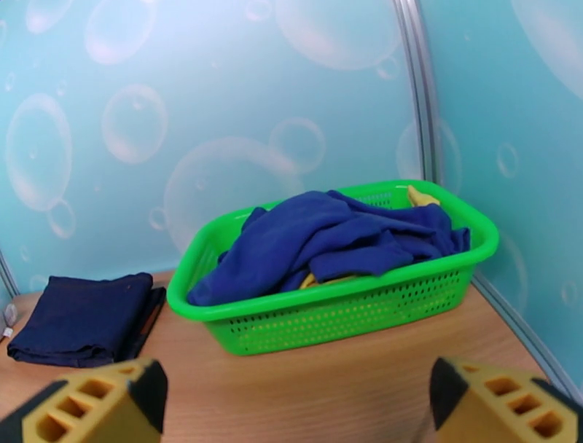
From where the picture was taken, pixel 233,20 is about 0.447 meters away.
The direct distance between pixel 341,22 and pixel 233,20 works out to 0.197 meters.
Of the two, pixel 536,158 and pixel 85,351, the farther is pixel 85,351.
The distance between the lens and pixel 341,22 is 0.461 meters.
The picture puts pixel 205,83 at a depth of 0.489 meters.
